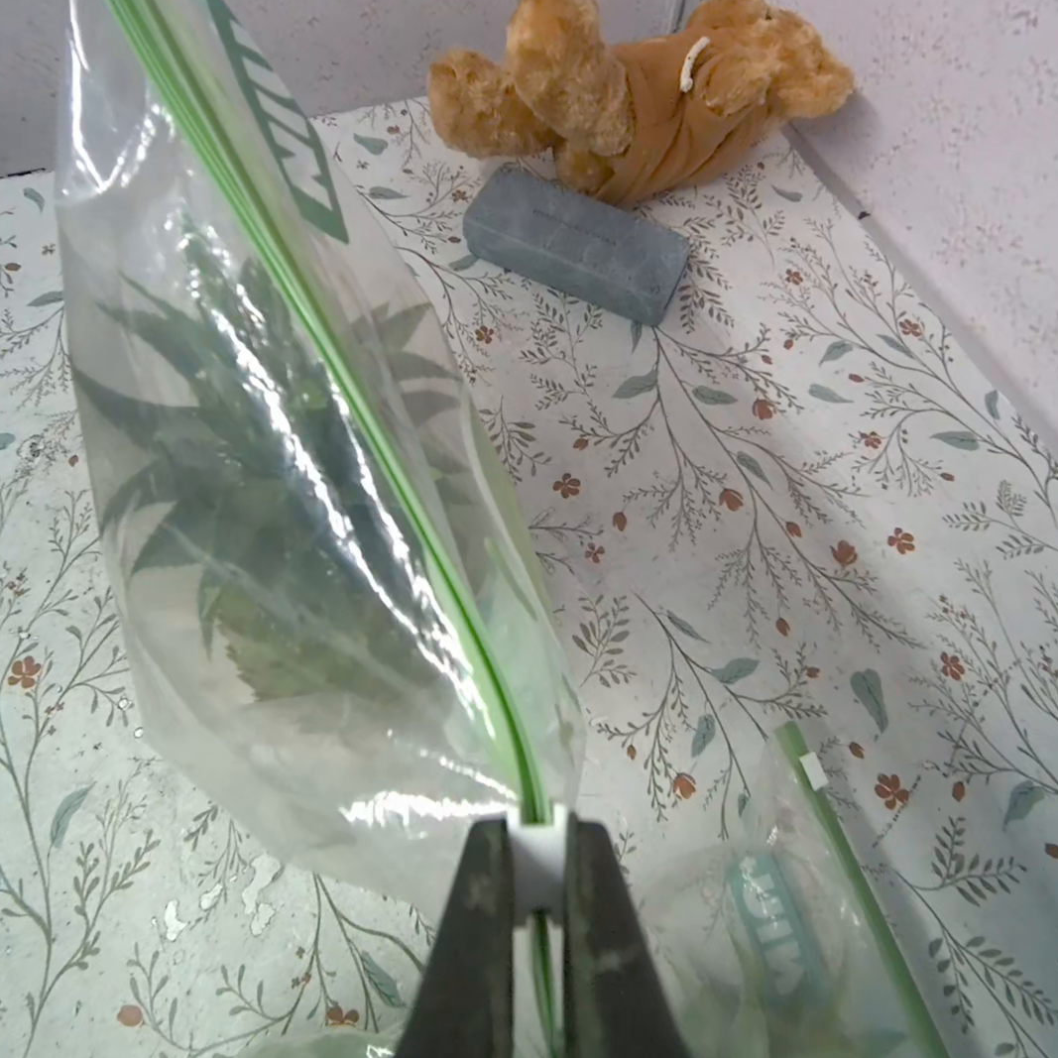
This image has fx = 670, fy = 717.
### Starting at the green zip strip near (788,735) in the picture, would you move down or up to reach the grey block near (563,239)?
up

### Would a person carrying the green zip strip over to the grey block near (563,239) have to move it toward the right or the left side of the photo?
left

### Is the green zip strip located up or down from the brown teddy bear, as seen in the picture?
down

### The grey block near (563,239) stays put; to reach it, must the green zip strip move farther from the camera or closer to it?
farther

